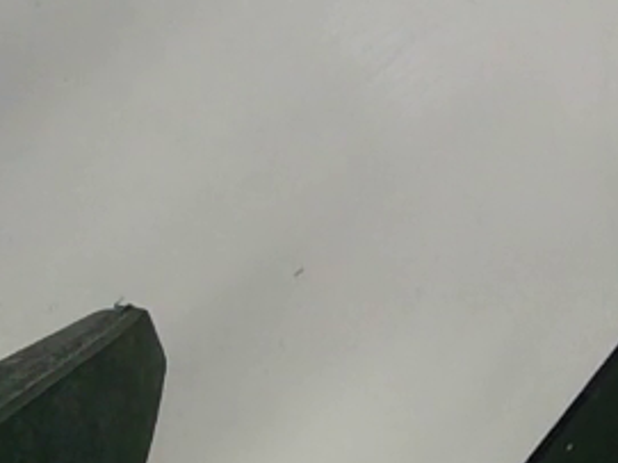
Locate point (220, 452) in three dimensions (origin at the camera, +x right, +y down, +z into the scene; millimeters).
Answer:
(-31, 79, 364)

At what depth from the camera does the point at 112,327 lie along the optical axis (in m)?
0.14

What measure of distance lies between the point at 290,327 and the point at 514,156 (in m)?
0.14

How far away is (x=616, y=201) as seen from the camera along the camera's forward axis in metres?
0.47

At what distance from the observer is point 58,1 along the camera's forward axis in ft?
1.09

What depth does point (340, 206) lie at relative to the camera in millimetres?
389

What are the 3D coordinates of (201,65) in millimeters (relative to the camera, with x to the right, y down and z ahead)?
(-37, -59, 359)

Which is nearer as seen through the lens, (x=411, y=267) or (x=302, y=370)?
(x=302, y=370)

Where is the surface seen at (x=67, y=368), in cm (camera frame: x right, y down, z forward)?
(-2.8, 1.6, 12.0)

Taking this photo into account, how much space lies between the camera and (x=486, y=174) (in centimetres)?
42.9

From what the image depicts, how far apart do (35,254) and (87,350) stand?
0.21 m

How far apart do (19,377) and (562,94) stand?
0.38m

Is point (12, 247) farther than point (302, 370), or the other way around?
point (302, 370)

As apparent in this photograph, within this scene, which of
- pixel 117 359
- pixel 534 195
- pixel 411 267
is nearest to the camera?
pixel 117 359

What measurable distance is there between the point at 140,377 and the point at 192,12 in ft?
0.77

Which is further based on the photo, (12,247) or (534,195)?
(534,195)

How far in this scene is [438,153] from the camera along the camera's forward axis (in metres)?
0.41

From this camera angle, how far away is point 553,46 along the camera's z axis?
45.0 cm

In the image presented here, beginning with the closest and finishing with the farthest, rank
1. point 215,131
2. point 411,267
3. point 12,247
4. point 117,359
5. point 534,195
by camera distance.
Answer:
1. point 117,359
2. point 12,247
3. point 215,131
4. point 411,267
5. point 534,195

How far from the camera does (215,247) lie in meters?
0.36

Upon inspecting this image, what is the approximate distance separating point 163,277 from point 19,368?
0.23 meters

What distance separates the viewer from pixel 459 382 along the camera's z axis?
0.42 meters

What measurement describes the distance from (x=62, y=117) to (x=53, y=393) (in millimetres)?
230
